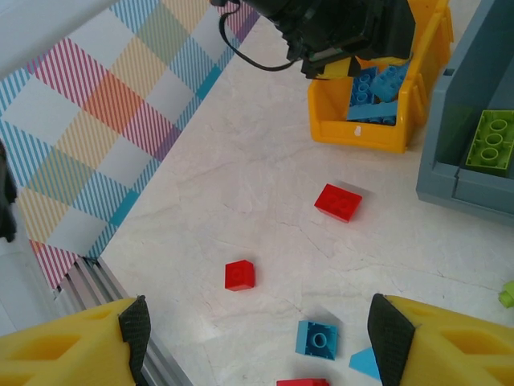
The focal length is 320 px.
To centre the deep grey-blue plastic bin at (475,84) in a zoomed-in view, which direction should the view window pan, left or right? right
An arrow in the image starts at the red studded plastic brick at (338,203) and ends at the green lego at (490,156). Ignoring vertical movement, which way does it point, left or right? right
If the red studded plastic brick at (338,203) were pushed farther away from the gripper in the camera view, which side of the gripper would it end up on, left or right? right
